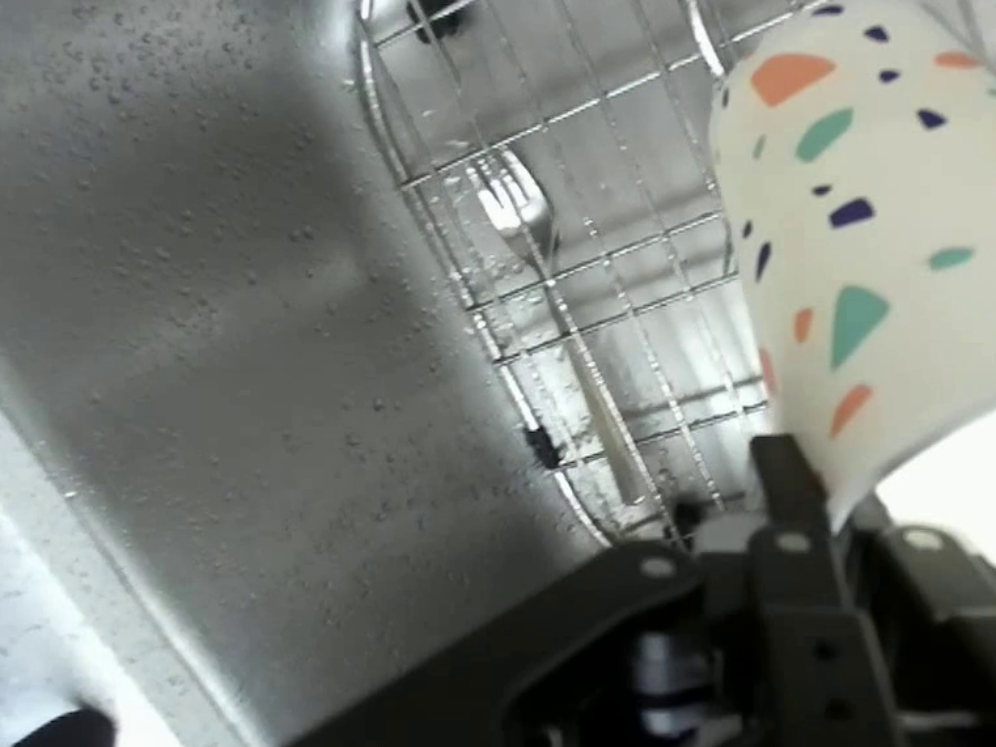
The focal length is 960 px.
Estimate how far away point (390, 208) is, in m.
0.42
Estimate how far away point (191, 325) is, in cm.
32.0
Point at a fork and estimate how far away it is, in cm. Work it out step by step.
Location: (515, 200)
Edges: (490, 151), (651, 488)
Size in the image = sqrt((651 - 490)**2 + (488 - 151)**2) = 373 px
Real size ~ 17.3 cm
Depth = focal length * real size / size in the image = 960 * 17.3 / 373 = 44.5 cm
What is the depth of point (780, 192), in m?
0.18
